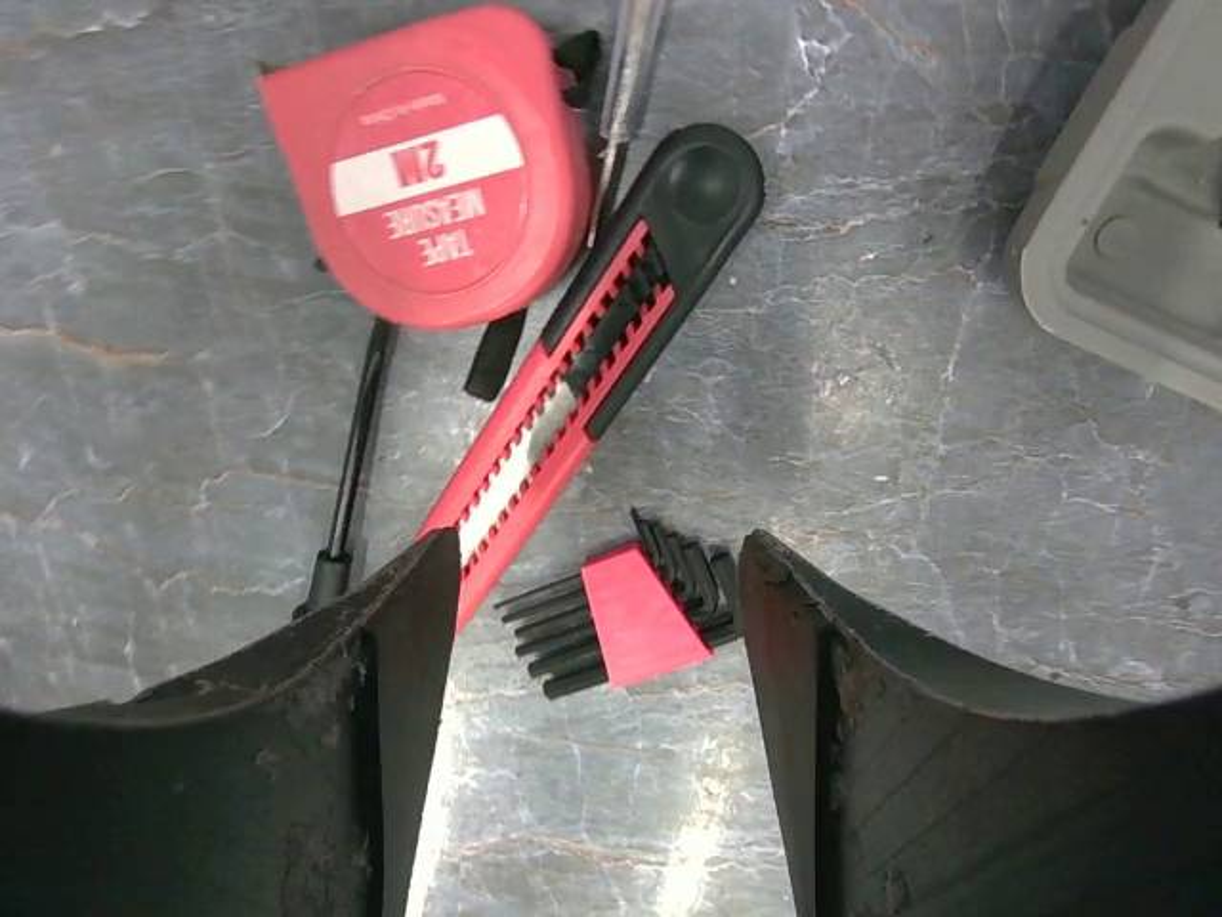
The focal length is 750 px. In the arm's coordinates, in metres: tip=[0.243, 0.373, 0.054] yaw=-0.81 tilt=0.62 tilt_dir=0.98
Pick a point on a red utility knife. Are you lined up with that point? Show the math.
Red utility knife: at (573, 363)
Spot straight below the gripper: (621, 489)
Error right in the image ≈ -0.009 m
Error up in the image ≈ 0.033 m
Image right, in the arm's axes = (cos(yaw), sin(yaw)) = (cos(-0.81), sin(-0.81)) = (0.689, -0.724)
Image up, in the arm's axes = (-sin(yaw), cos(yaw)) = (0.724, 0.689)
Move = error right × image right + error up × image up = -0.009 × (0.689, -0.724) + 0.033 × (0.724, 0.689) = (0.018, 0.029) m
New position = tip + move = (0.243, 0.373) + (0.018, 0.029) = (0.261, 0.402) m
Distance to move = √(0.018² + 0.029²) = 0.034 m
Lined up (within 0.02 m)? 0.034 ≥ 0.02, so no
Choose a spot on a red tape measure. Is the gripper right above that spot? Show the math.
Red tape measure: at (424, 163)
Spot straight below the gripper: (621, 489)
Error right in the image ≈ -0.036 m
Error up in the image ≈ 0.074 m
Image right, in the arm's axes = (cos(yaw), sin(yaw)) = (cos(-0.81), sin(-0.81)) = (0.689, -0.724)
Image up, in the arm's axes = (-sin(yaw), cos(yaw)) = (0.724, 0.689)
Move = error right × image right + error up × image up = -0.036 × (0.689, -0.724) + 0.074 × (0.724, 0.689) = (0.029, 0.077) m
New position = tip + move = (0.243, 0.373) + (0.029, 0.077) = (0.272, 0.450) m
Distance to move = √(0.029² + 0.077²) = 0.082 m
Lined up (within 0.02 m)? 0.082 ≥ 0.02, so no
